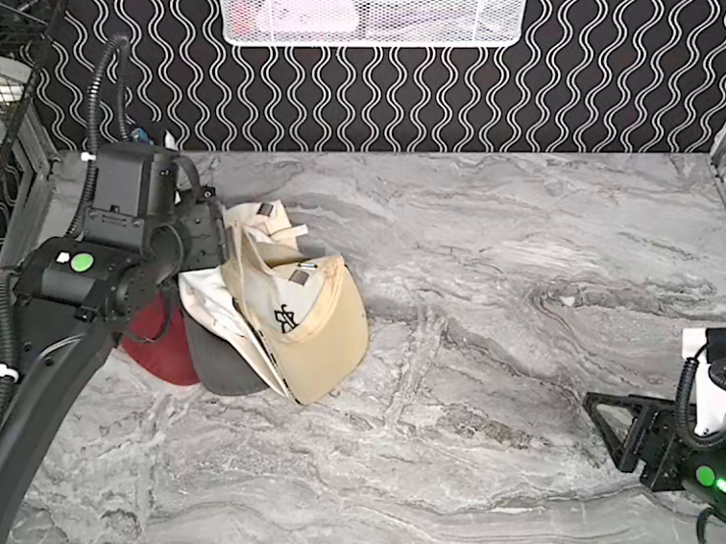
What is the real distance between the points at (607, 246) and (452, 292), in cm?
26.0
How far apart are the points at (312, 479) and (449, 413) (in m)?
0.197
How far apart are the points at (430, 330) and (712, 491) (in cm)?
48.4
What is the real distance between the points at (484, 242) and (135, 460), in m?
0.594
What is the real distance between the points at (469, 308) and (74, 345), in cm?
66.3
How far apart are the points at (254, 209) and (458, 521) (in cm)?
48.3
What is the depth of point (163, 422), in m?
0.934
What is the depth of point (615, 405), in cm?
63.7
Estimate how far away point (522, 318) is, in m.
1.032
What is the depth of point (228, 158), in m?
1.237
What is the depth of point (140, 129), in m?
0.663
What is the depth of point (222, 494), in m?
0.878
